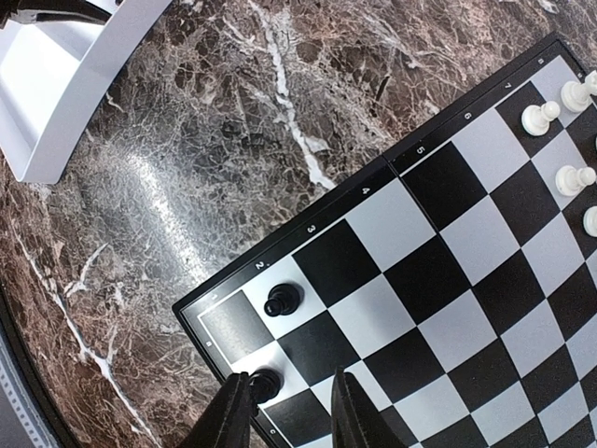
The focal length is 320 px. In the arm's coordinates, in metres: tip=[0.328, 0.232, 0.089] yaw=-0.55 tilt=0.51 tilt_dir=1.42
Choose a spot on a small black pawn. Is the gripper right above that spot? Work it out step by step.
Small black pawn: pixel (283, 302)
Going straight down, the gripper lands at: (316, 333)
Gap right in the picture ≈ -0.013 m
Gap up in the picture ≈ 0.018 m
Picture right, in the arm's axes = (cos(yaw), sin(yaw)) = (cos(-0.55), sin(-0.55)) = (0.853, -0.523)
Picture up, in the arm's axes = (-sin(yaw), cos(yaw)) = (0.523, 0.853)
Move = gap right × picture right + gap up × picture up = -0.013 × (0.853, -0.523) + 0.018 × (0.523, 0.853) = (-0.002, 0.022) m
Goal = tip + move = (0.328, 0.232) + (-0.002, 0.022) = (0.326, 0.254) m
Length of the move = √((-0.002)² + 0.022²) = 0.022 m
Lined up (within 0.02 m)? 0.022 ≥ 0.02, so no
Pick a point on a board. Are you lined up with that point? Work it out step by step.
Board: pixel (442, 268)
Going straight down, the gripper lands at: (316, 333)
Gap right in the picture ≈ 0.061 m
Gap up in the picture ≈ 0.033 m
Picture right, in the arm's axes = (cos(yaw), sin(yaw)) = (cos(-0.55), sin(-0.55)) = (0.853, -0.523)
Picture up, in the arm's axes = (-sin(yaw), cos(yaw)) = (0.523, 0.853)
Move = gap right × picture right + gap up × picture up = 0.061 × (0.853, -0.523) + 0.033 × (0.523, 0.853) = (0.069, -0.004) m
Goal = tip + move = (0.328, 0.232) + (0.069, -0.004) = (0.397, 0.228) m
Length of the move = √(0.069² + (-0.004)²) = 0.069 m
Lined up (within 0.02 m)? 0.069 ≥ 0.02, so no
